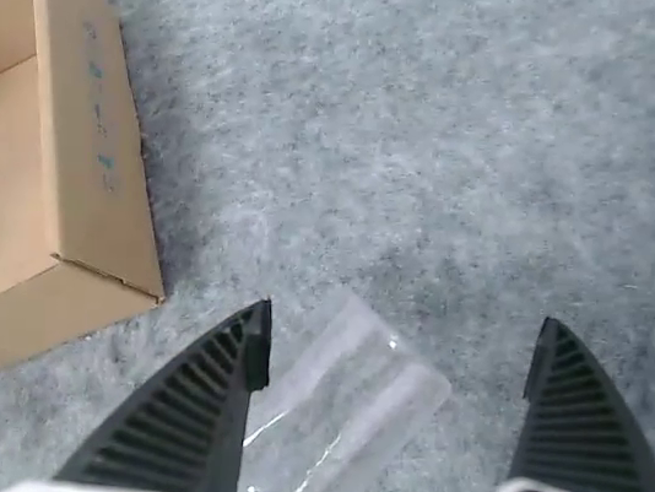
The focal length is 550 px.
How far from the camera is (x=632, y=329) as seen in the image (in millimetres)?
169

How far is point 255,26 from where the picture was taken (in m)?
0.262

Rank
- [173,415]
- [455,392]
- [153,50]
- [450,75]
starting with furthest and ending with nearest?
[153,50]
[450,75]
[455,392]
[173,415]

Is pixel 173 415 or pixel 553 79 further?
pixel 553 79

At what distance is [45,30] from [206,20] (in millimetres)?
82

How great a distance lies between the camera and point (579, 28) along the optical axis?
0.689 ft

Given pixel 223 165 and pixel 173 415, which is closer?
pixel 173 415

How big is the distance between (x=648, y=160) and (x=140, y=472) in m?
0.181

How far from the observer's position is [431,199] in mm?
204

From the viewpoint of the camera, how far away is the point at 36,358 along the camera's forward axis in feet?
0.754

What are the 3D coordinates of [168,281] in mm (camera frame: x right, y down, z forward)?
(-64, 14, 224)

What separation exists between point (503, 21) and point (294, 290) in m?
0.137

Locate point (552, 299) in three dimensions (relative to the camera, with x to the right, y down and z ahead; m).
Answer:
(0.073, 0.017, 0.179)

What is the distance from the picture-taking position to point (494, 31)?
0.726 feet

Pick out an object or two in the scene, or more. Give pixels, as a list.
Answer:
- bare clear bottle (342, 395)

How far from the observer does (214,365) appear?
4.34 inches

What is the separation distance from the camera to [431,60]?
0.226 metres

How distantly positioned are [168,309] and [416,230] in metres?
0.102
